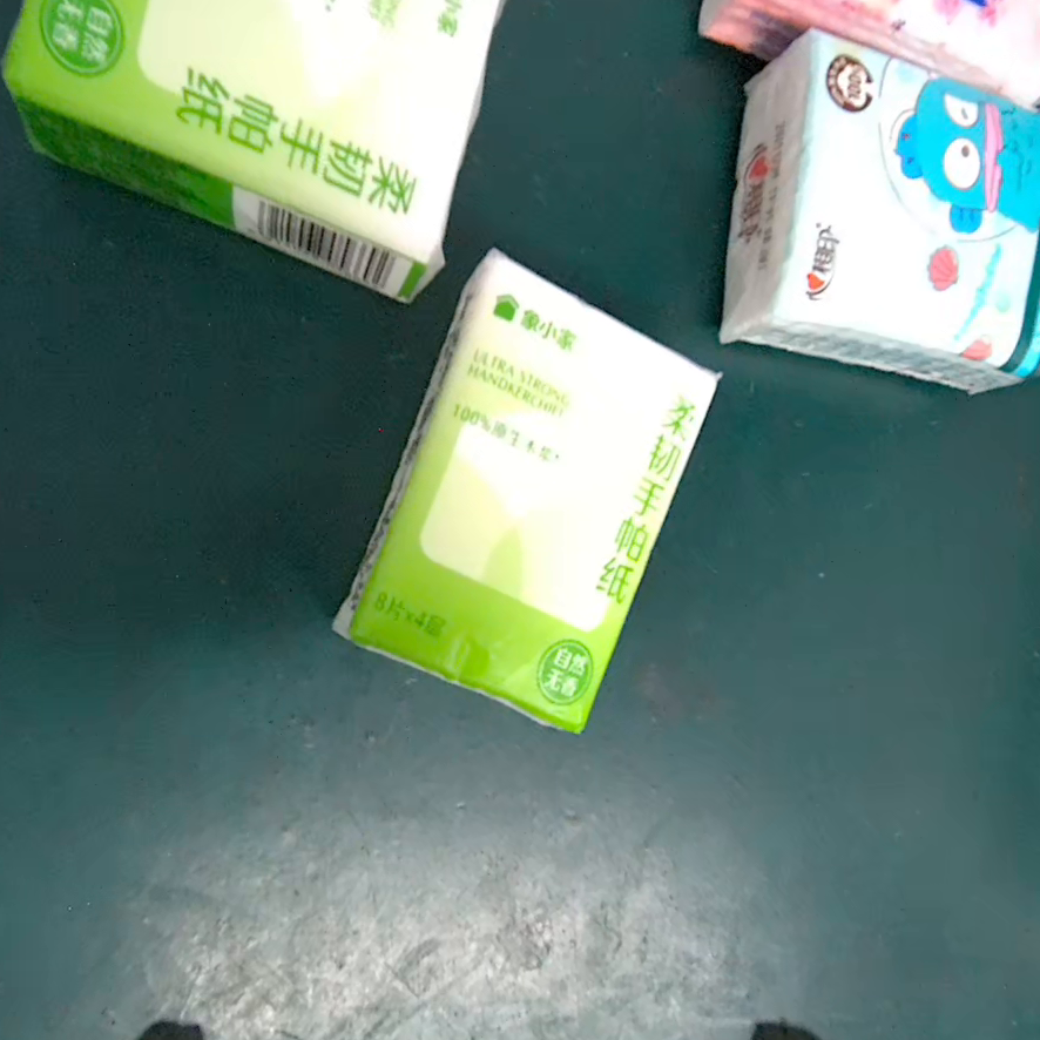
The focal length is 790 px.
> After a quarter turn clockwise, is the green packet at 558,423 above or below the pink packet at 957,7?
above
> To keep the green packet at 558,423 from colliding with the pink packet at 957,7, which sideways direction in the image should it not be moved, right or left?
right
